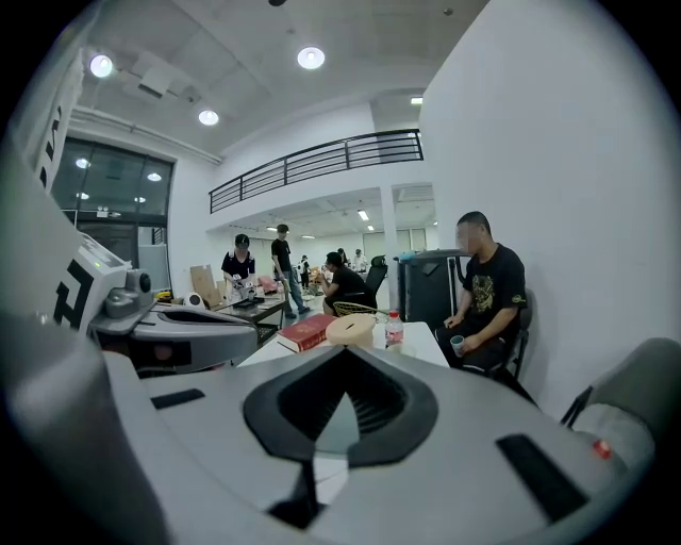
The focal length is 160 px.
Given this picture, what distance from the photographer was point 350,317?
0.667 m

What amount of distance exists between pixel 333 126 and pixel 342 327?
14.665 ft

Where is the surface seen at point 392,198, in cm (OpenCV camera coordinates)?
(84.7, -129.0, 282.0)

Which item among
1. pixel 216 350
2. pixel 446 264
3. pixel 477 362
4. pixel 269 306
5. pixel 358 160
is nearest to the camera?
pixel 216 350

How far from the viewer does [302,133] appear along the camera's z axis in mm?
3318

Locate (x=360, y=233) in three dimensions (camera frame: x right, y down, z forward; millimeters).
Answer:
(496, -1264, 5963)

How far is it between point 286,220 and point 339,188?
9.421ft

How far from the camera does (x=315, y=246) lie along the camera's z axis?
249.90 inches

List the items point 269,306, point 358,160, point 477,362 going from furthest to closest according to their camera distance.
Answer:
point 358,160, point 269,306, point 477,362

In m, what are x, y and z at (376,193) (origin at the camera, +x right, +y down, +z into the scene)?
(0.614, -1.564, 3.184)

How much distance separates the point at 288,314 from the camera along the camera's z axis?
3.088 meters

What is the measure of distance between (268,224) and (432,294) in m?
5.433

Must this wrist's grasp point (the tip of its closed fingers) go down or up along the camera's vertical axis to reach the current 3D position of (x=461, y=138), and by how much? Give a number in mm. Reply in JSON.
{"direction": "up", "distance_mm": 1456}

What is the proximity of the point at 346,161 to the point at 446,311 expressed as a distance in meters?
3.369

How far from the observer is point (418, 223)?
594.6cm

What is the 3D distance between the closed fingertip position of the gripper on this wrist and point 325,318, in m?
0.709

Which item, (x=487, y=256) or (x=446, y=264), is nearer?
(x=487, y=256)

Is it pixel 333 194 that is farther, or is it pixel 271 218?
pixel 271 218

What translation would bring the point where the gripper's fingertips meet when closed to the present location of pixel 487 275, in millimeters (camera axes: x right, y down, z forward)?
(819, -5, 641)

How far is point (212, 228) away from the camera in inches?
162.41

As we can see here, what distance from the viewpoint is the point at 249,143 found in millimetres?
3739

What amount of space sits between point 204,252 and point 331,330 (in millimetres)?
5712

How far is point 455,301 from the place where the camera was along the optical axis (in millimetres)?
1205

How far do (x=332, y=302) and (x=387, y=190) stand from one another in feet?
7.611

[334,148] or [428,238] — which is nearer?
[334,148]

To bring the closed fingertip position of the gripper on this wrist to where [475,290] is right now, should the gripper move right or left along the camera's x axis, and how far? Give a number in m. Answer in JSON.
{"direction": "right", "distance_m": 0.827}

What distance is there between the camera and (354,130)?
3034 millimetres
